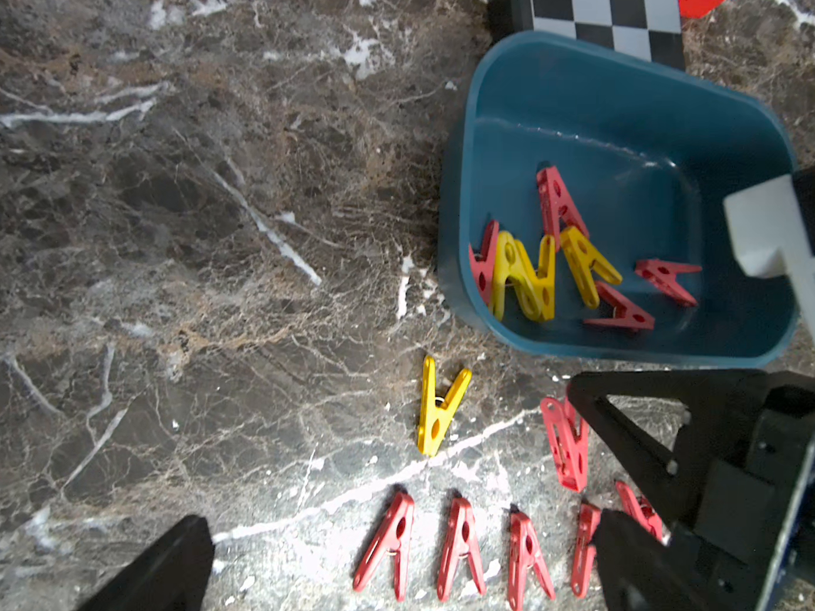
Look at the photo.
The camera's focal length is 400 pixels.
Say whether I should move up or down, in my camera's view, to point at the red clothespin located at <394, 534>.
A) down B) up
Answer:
A
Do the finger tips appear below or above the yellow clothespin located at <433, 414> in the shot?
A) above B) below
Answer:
B
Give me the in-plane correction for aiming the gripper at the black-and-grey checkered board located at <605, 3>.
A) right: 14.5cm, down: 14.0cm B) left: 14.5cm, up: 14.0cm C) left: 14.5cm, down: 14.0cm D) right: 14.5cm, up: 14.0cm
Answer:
D
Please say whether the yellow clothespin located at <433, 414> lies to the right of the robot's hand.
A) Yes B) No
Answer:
A
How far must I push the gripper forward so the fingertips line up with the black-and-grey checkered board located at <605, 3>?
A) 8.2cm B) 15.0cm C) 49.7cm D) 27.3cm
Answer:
D
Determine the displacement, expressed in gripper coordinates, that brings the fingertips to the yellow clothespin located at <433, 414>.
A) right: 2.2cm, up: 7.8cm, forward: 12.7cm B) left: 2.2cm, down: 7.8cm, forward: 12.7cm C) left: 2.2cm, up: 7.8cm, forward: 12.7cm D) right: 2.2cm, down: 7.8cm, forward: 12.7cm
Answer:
D
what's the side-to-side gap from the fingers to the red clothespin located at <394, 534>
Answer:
Left: 0.2cm.
